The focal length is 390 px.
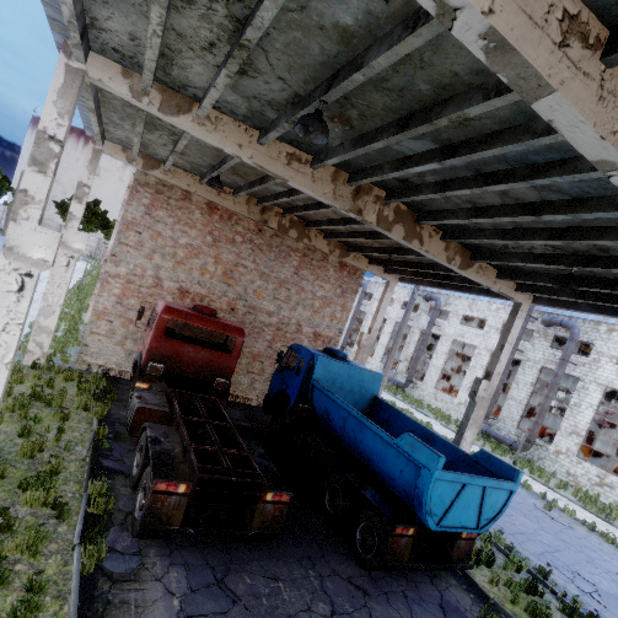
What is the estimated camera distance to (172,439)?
27.4 feet

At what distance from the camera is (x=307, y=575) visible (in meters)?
7.67

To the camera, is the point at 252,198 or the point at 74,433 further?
the point at 252,198

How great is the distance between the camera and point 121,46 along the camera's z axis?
21.6ft

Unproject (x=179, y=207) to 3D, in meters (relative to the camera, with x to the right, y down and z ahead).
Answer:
(-4.92, -3.82, 15.23)

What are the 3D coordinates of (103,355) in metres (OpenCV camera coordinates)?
(-7.86, 1.83, 14.85)

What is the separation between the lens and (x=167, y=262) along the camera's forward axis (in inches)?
604

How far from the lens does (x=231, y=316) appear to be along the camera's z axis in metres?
16.7

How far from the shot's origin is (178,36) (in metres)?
5.81

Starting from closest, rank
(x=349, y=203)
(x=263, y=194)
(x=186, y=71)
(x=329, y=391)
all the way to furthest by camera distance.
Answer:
(x=186, y=71) < (x=349, y=203) < (x=329, y=391) < (x=263, y=194)

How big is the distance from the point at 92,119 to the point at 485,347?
1303 inches

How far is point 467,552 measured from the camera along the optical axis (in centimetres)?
917

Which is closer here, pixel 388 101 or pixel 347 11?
pixel 347 11

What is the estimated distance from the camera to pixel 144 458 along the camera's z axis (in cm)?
809

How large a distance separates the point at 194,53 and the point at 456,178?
5.07 metres

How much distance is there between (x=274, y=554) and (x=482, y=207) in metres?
8.61

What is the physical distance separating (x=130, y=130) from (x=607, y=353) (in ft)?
99.3

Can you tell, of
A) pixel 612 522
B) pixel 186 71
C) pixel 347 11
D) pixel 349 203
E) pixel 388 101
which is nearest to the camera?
pixel 347 11

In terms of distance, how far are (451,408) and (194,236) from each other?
2899 cm

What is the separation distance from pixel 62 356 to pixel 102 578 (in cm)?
1075

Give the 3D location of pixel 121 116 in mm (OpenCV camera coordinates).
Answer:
(-4777, -4843, 10299)

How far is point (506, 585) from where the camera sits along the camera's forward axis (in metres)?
9.93

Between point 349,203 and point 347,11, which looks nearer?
point 347,11
